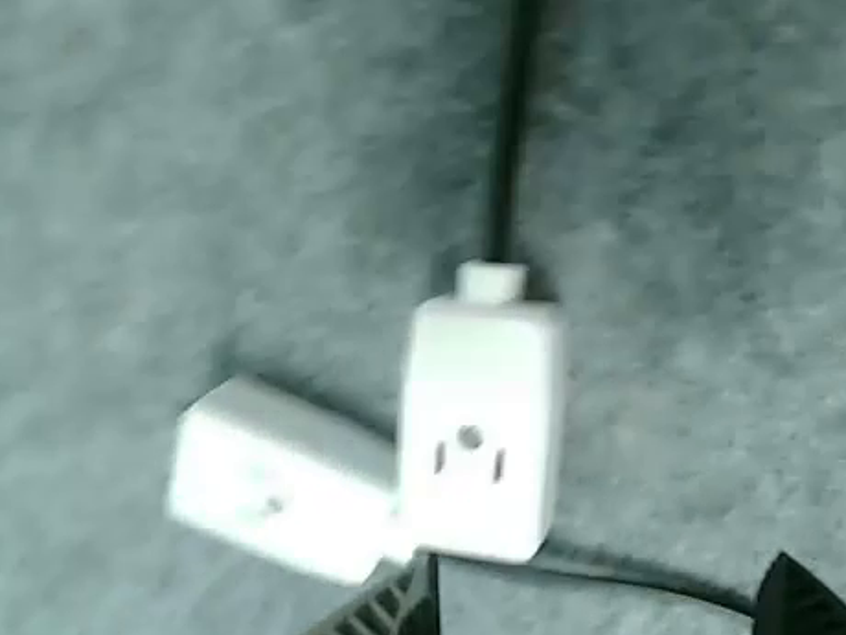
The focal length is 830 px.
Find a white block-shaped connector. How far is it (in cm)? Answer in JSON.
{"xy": [282, 477], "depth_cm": 17.8}
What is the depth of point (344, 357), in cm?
19.3
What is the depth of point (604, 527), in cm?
19.2
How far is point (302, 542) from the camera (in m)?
0.187
